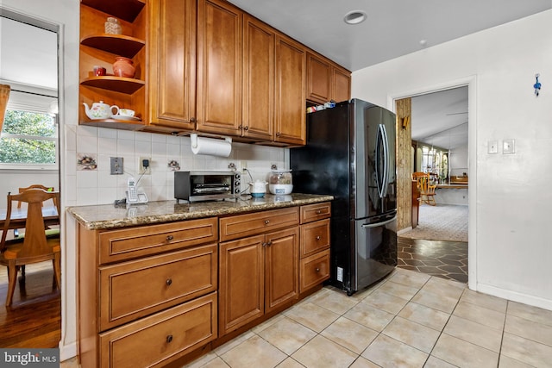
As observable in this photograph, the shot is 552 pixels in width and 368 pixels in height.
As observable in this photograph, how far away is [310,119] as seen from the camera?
261 centimetres

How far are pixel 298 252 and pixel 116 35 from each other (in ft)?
6.26

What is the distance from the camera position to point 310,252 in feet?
7.20

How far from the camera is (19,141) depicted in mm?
3746

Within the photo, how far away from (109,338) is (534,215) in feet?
10.1

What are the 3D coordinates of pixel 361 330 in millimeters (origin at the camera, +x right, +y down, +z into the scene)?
(600, 1025, 1788)

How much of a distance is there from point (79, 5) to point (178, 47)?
24.8 inches

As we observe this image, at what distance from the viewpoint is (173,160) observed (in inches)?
79.9

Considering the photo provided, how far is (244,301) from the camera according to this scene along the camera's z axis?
5.53 ft

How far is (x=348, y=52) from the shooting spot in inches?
109

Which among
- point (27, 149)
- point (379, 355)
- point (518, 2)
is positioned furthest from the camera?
point (27, 149)

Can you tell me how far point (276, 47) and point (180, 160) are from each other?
1322 millimetres

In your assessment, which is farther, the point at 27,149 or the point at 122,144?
the point at 27,149

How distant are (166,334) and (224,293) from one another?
0.37 metres

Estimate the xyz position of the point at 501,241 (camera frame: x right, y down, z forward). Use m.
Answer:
(2.01, 0.52, 2.28)

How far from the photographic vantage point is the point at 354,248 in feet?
7.41

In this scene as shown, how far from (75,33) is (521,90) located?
3.37 metres

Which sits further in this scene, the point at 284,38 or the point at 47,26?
the point at 284,38

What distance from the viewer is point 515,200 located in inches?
87.1

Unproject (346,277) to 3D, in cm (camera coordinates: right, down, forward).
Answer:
(63, 85, 231)

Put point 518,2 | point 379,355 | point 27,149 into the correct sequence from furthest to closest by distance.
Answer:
point 27,149 > point 518,2 > point 379,355

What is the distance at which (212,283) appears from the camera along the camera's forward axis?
1.50 meters

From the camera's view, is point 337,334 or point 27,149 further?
point 27,149
